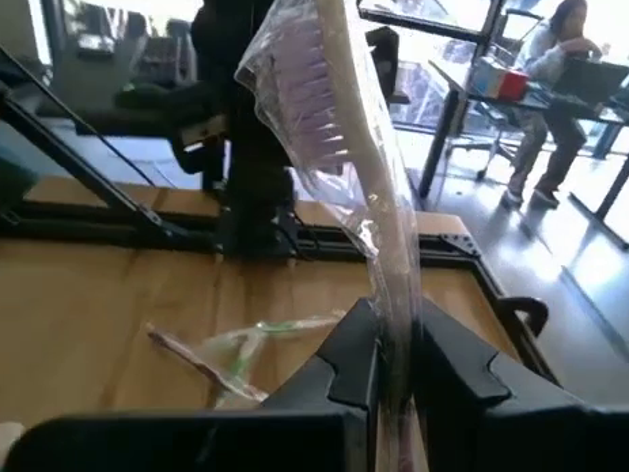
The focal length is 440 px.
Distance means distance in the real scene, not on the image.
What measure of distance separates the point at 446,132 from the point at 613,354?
4.938 feet

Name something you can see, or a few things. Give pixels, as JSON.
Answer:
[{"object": "wrapped toothbrush", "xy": [347, 158]}]

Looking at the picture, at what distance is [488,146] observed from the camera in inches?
132.94

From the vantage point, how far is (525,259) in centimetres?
245.7

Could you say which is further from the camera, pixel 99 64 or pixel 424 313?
pixel 99 64

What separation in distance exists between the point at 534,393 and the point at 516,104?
2.431 metres

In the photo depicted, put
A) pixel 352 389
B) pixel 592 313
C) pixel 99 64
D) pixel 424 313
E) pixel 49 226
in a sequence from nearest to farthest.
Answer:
1. pixel 352 389
2. pixel 424 313
3. pixel 49 226
4. pixel 99 64
5. pixel 592 313

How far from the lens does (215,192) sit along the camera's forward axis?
799mm

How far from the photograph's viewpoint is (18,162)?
669 mm

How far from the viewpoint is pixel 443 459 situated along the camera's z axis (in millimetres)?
73

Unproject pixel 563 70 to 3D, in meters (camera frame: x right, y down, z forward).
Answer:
(1.384, -0.924, 2.311)

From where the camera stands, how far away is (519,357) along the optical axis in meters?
0.581

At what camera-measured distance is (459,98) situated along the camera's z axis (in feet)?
8.114

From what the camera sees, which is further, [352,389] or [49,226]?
[49,226]

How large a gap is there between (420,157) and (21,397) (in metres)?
2.987

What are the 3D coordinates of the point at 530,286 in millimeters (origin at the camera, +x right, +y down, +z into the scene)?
(1158, 269, 2247)

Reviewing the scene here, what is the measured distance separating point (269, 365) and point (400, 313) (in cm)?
45.2

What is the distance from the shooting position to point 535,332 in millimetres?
617
